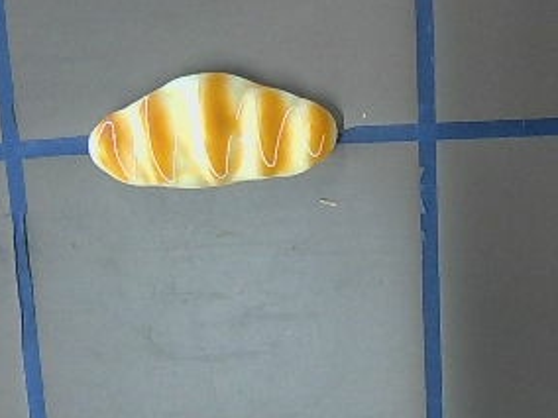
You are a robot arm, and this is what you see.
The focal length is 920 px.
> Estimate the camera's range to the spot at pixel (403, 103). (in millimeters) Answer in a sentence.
Measured from the camera, the spot at pixel (403, 103) is 513 mm away.
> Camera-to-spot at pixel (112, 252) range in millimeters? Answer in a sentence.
As far as I can tell, the spot at pixel (112, 252) is 549 mm from the camera.
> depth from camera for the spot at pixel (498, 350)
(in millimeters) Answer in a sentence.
Looking through the camera, the spot at pixel (498, 350) is about 528 mm away.
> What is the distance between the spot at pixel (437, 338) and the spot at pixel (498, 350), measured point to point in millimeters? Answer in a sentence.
The 3D distance between the spot at pixel (437, 338) and the spot at pixel (498, 350) comes to 36 mm.
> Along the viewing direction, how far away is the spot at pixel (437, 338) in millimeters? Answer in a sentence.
Looking through the camera, the spot at pixel (437, 338) is about 531 mm away.
